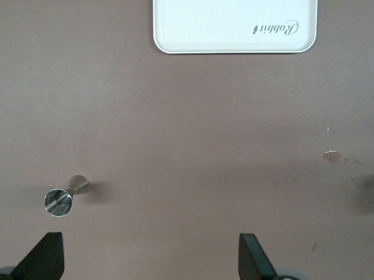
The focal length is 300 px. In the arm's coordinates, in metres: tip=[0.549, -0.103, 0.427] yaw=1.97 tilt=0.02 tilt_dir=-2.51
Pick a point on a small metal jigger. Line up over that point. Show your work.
Small metal jigger: pixel (64, 197)
Going straight down, the gripper lands at: (165, 153)
Error right in the image ≈ -0.171 m
Error up in the image ≈ -0.058 m
Image right, in the arm's axes = (cos(yaw), sin(yaw)) = (cos(1.97), sin(1.97)) = (-0.389, 0.921)
Image up, in the arm's axes = (-sin(yaw), cos(yaw)) = (-0.921, -0.389)
Move = error right × image right + error up × image up = -0.171 × (-0.389, 0.921) + (-0.058) × (-0.921, -0.389) = (0.120, -0.135) m
Target = tip + move = (0.549, -0.103) + (0.120, -0.135) = (0.669, -0.238) m
Length of the move = √(0.120² + (-0.135)²) = 0.181 m
Lined up to begin with (within 0.02 m)? 0.181 ≥ 0.02, so no
